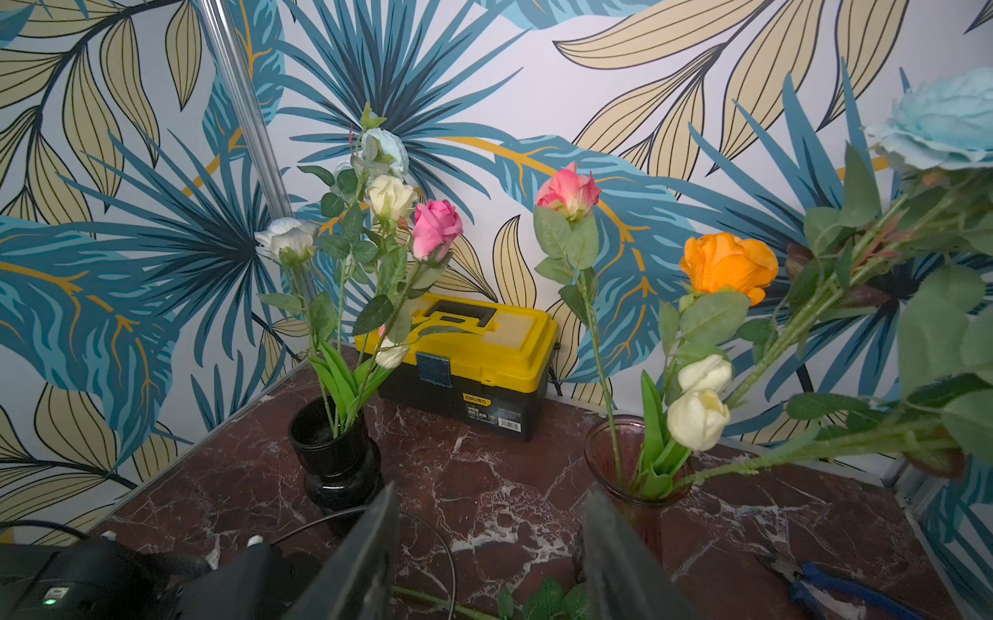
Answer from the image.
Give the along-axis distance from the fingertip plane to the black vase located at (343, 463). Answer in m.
Roughly 0.253 meters.

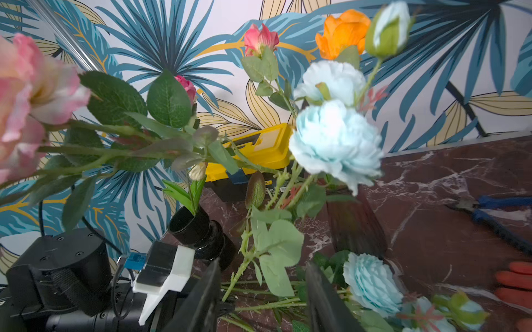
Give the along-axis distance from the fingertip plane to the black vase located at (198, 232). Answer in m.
Roughly 0.281 meters.

